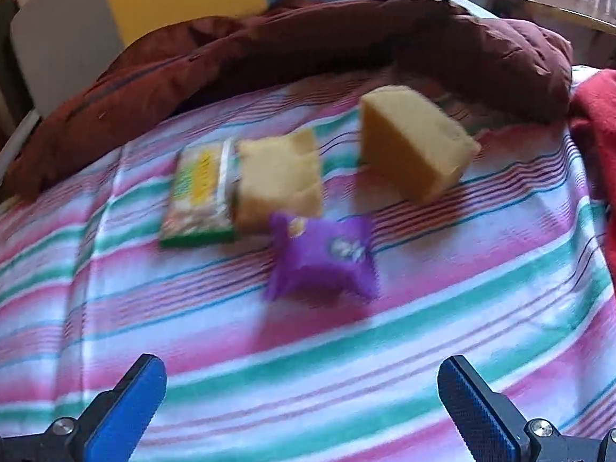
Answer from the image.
If you walked around to the far side and faced the camera, would the green wrapped bar be on your left or right relative to the yellow sponge block at <415, 142>?
Right.
To shift the view from the purple snack packet at <322, 254> toward the green wrapped bar, should the camera pan right or left?
Left.
Would the yellow sponge block at <415, 142> have to move rightward in the picture to reach its centre?
No.
